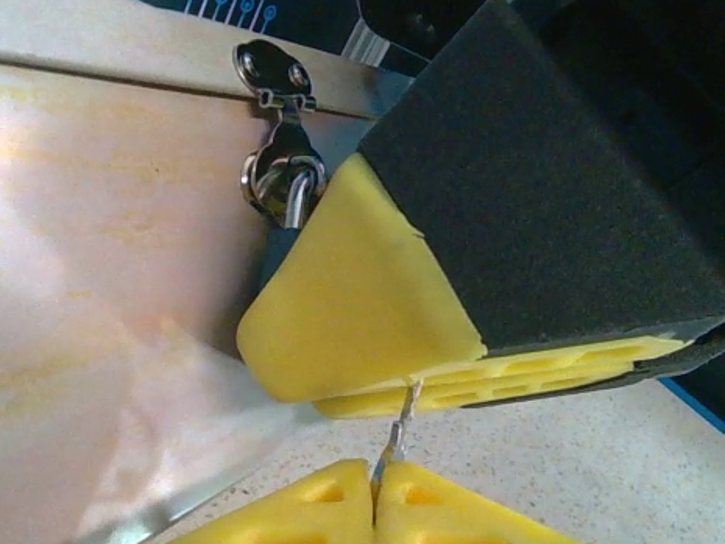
less depth (the surface at [434, 348] vs the surface at [624, 474]): surface at [434, 348]
point-to-point distance the surface at [663, 181]–the surface at [434, 348] (centimeters): 4.1
distance from camera to the surface at [663, 181] (centimeters): 8.7
